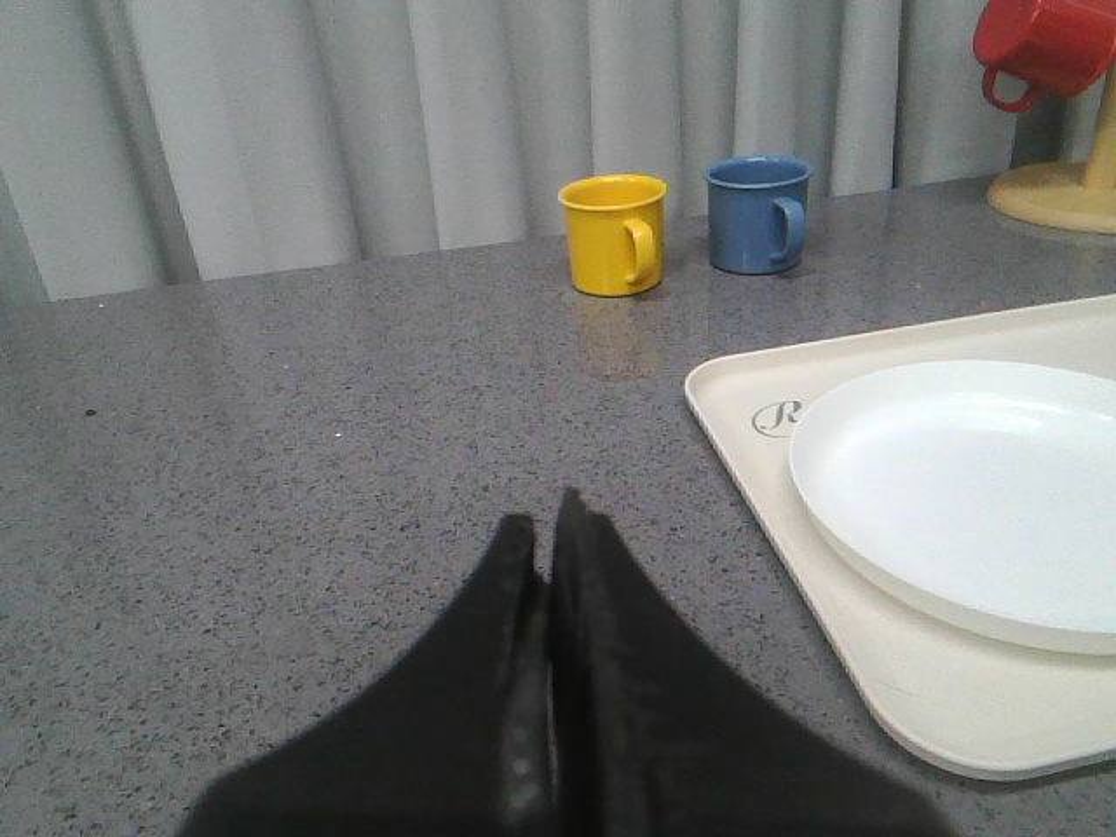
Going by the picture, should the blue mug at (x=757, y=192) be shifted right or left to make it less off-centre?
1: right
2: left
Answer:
2
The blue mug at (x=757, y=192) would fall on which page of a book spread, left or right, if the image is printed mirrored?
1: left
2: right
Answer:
1
